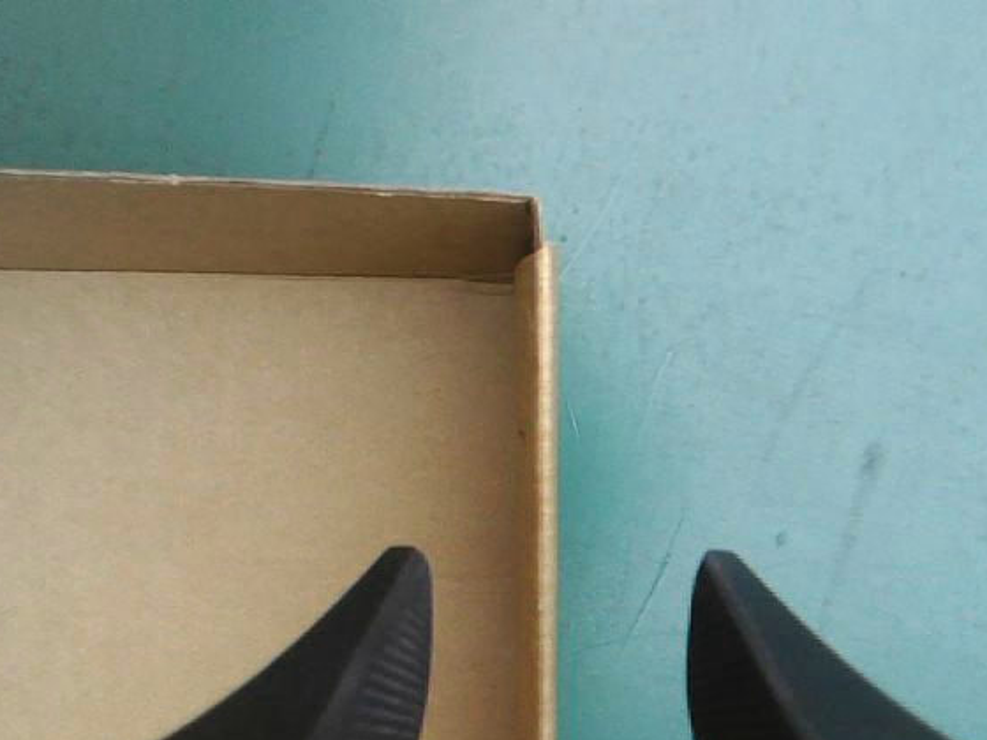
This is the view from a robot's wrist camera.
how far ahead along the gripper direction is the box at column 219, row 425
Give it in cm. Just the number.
13.2
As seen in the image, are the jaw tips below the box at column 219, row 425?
yes
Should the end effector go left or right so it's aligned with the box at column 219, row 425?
left
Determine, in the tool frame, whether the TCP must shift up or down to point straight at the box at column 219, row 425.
down
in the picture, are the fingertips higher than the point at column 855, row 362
no
